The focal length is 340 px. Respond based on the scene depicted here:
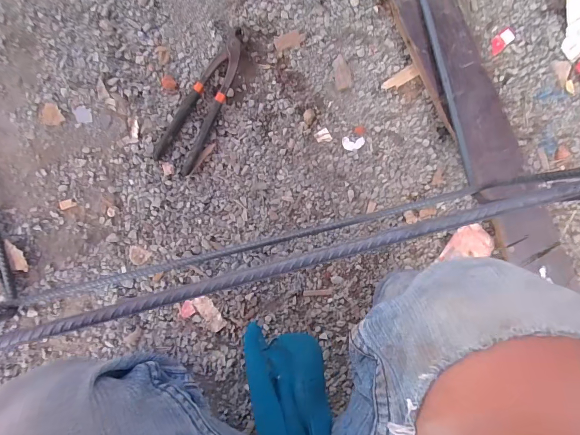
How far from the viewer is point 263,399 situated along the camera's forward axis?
33.8 centimetres

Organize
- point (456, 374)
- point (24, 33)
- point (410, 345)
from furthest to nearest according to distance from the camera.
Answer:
1. point (24, 33)
2. point (410, 345)
3. point (456, 374)

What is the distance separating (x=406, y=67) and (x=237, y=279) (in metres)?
0.459

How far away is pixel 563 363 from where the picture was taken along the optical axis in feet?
0.531

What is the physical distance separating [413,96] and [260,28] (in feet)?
0.836

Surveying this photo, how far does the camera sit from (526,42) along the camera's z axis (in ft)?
1.785

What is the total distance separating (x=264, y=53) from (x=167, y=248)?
1.063 ft

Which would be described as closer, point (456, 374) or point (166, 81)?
point (456, 374)

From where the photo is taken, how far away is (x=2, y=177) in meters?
0.487

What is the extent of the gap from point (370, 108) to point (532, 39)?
0.925ft

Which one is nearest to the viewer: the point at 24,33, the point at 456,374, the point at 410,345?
the point at 456,374

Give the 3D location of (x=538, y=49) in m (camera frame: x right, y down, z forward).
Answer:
(0.393, -0.266, 0.545)

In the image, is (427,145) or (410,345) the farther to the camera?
(427,145)

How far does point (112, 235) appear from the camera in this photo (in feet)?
1.636

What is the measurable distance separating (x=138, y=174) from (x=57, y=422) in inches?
15.65

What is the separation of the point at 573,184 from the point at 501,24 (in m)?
0.436

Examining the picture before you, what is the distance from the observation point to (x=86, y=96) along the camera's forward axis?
493 mm

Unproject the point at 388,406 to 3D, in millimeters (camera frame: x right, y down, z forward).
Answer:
(55, 106, 192)

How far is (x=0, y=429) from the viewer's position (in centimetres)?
15.3

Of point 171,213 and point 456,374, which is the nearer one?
point 456,374

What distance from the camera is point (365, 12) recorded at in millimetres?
524

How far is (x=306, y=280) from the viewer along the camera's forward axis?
0.533m

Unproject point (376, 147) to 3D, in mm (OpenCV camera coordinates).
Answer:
(134, -109, 537)
